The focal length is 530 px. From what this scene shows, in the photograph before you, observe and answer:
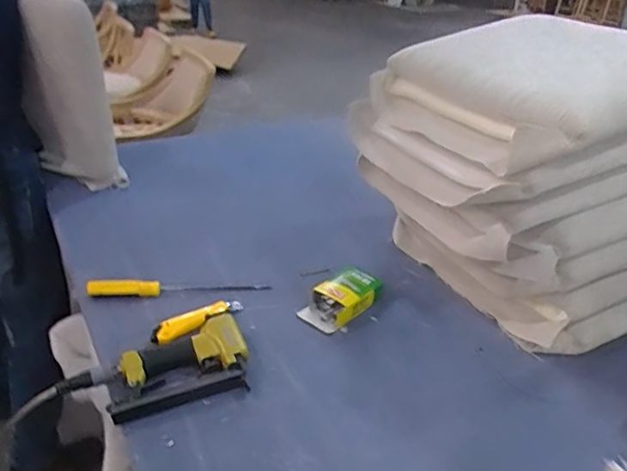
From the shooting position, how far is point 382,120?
101.0 centimetres

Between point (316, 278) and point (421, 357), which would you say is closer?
point (421, 357)

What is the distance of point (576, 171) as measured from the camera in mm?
734

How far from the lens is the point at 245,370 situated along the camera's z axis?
746mm

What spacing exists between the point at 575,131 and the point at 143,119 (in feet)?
7.35

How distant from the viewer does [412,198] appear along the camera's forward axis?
991 mm

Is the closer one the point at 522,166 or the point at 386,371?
the point at 522,166

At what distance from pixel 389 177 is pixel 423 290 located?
0.757 ft

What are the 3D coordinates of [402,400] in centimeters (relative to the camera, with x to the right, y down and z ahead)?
(12.8, 23.7, 76.2)

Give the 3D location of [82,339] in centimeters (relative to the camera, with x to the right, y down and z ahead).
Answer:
(-44.1, 19.8, 100.9)

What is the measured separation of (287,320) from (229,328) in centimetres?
13.0

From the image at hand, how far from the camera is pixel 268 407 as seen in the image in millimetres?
702

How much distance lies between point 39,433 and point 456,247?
1.31 meters

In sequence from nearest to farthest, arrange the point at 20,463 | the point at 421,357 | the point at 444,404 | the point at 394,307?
the point at 444,404, the point at 421,357, the point at 394,307, the point at 20,463

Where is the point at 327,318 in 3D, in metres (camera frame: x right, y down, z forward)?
(0.024, 0.141, 0.899)

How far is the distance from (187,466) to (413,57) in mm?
802

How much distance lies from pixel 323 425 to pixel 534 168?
444 mm

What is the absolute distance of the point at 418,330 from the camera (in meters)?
0.91

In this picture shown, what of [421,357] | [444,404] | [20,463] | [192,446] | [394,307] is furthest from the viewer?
[20,463]

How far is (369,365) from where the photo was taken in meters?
0.81

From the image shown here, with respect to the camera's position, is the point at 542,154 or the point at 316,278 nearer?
the point at 542,154

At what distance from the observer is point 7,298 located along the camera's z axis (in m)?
1.19

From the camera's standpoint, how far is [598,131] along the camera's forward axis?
69.7cm
